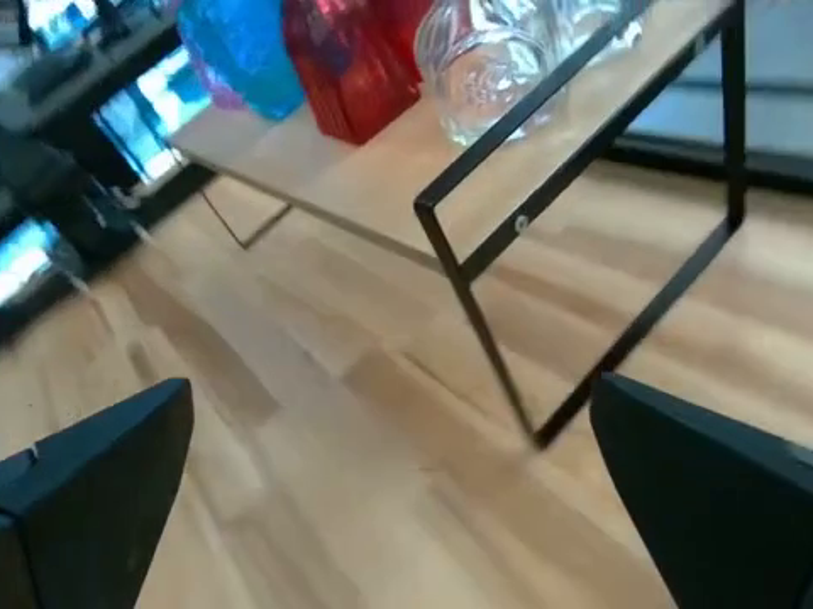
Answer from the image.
Q: side-to-side offset of the red vase at pixel (358, 82) from fingertips
A: My estimate is 0.1cm left.
Q: Still short of the red vase at pixel (358, 82) after the jaws advance 42cm straight ahead?
A: Nope
Q: State the up/down offset of the red vase at pixel (358, 82) from the gripper's pointing line in the gripper frame.
A: Just 6.6cm up.
